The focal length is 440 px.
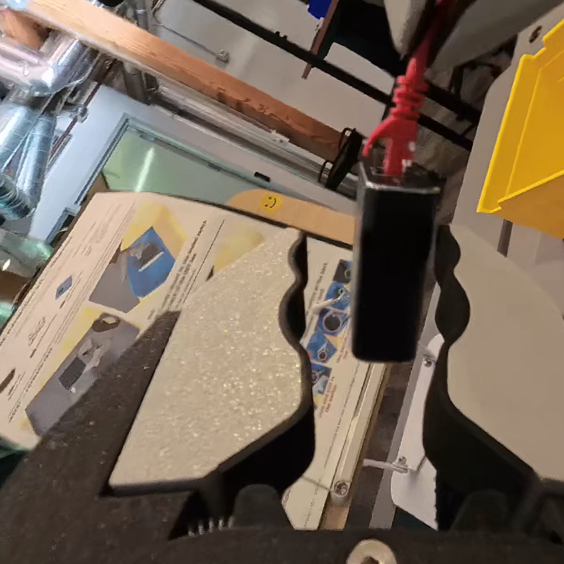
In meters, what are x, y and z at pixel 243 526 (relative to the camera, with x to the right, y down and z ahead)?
(-0.004, 0.031, 0.060)

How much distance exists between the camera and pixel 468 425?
66mm

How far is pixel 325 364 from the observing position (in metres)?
0.445

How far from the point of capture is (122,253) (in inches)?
21.21

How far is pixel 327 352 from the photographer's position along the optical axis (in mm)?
447

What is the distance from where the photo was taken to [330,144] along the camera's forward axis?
3.105 meters

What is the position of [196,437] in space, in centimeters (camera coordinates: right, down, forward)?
(-1.1, 2.3, 7.3)

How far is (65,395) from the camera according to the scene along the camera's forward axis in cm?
49.3

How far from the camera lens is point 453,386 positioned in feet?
0.237

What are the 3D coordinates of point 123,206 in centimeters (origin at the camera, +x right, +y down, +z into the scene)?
(-17.7, -9.5, 58.3)

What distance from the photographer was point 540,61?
439 millimetres

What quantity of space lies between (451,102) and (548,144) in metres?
2.371

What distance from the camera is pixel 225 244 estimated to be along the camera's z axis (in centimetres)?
50.3
